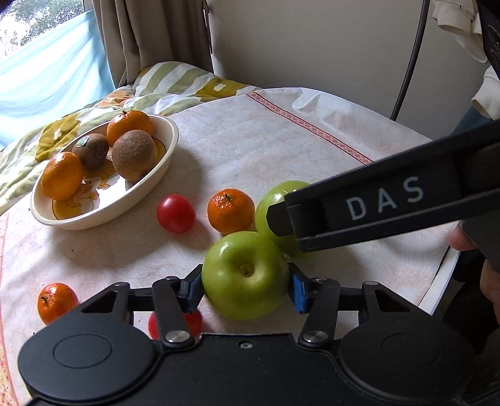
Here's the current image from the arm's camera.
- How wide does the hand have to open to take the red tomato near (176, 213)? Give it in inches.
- 1.3 in
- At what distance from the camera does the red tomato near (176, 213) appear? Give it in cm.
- 17.8 cm
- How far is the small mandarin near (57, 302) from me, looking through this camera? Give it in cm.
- 12.1 cm
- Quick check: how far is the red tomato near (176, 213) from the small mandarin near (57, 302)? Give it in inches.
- 4.8 in
